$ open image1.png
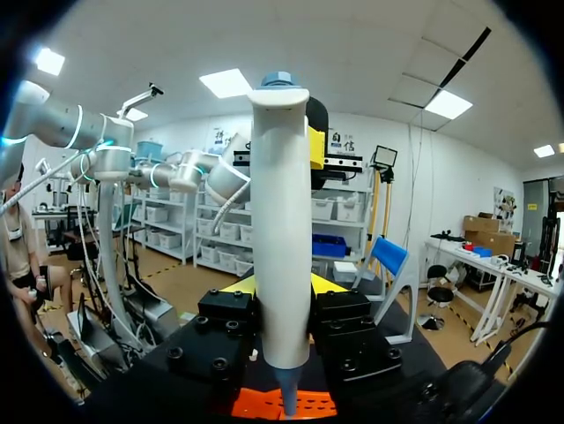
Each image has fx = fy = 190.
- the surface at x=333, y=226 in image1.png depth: 2.67 metres
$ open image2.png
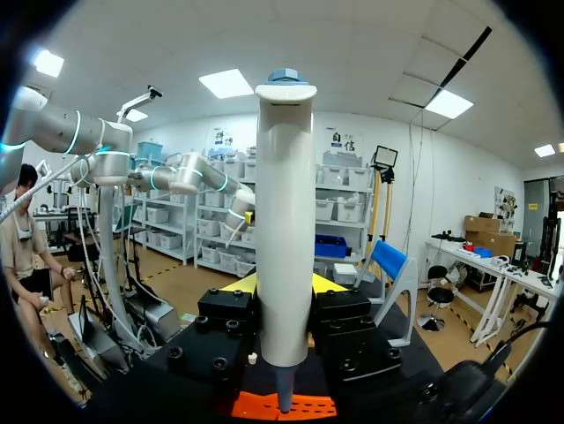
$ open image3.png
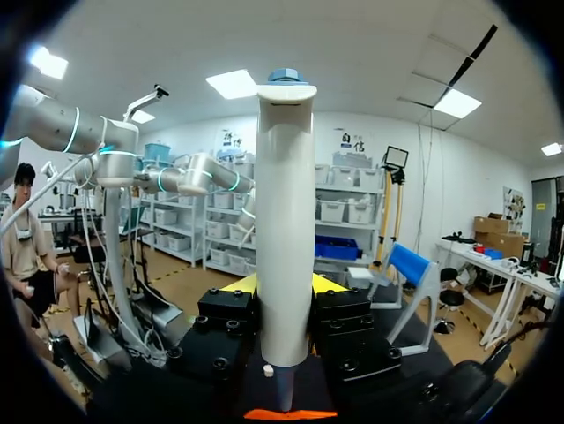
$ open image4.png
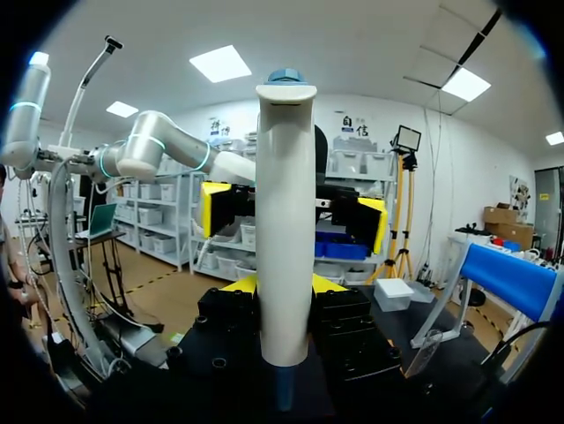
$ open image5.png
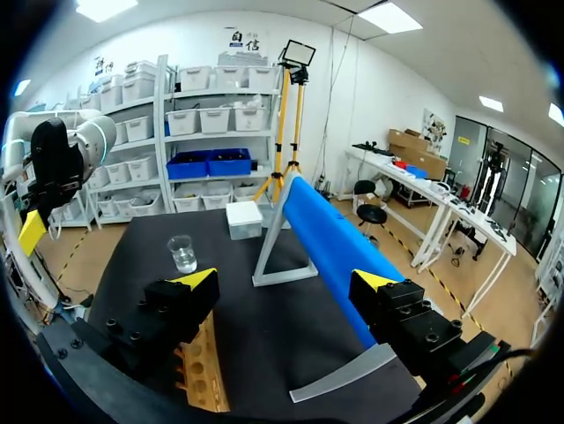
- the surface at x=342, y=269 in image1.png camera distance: 0.84 metres
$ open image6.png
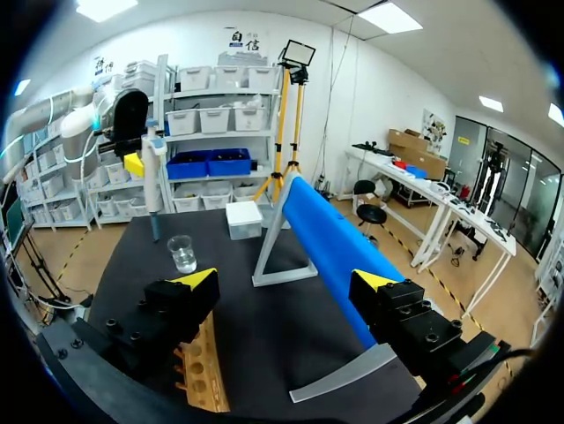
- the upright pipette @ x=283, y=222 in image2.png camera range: 0.07 metres
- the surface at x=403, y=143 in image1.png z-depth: 2.44 metres
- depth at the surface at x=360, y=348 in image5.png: 0.27 metres
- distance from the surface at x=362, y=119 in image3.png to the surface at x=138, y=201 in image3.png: 4.51 metres
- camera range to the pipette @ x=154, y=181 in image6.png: 0.22 metres
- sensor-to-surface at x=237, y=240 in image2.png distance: 2.41 metres
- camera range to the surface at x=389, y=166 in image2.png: 1.85 metres
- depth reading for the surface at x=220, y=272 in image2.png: 2.52 metres
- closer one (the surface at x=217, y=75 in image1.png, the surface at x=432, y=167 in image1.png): the surface at x=217, y=75 in image1.png
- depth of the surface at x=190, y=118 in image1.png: 3.16 metres
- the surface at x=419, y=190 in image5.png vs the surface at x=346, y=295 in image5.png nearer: the surface at x=346, y=295 in image5.png
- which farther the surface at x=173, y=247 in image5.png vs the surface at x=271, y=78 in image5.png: the surface at x=271, y=78 in image5.png
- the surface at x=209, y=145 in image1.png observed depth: 3.05 metres
